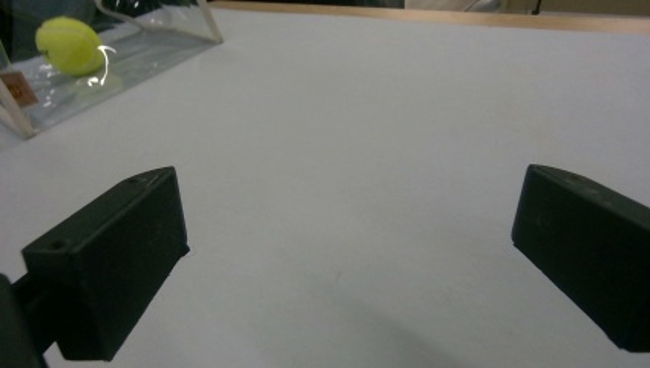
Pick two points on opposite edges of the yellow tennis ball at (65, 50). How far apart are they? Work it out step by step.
True size ≈ 6.7 cm
Opposite edges: (51, 65), (89, 27)
Size in the image = sqrt((89 - 51)^2 + (65 - 27)^2) = 54 px
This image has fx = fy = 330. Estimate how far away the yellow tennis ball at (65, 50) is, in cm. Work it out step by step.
Distance = focal length * true size / size in the image = 330 * 6.7 / 54 = 40.9 cm
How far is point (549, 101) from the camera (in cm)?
24.1
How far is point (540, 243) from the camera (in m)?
0.082
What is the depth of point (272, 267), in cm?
17.4
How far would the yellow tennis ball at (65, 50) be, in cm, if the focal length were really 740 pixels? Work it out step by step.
Distance = focal length * true size / size in the image = 740 * 6.7 / 54 = 91.8 cm
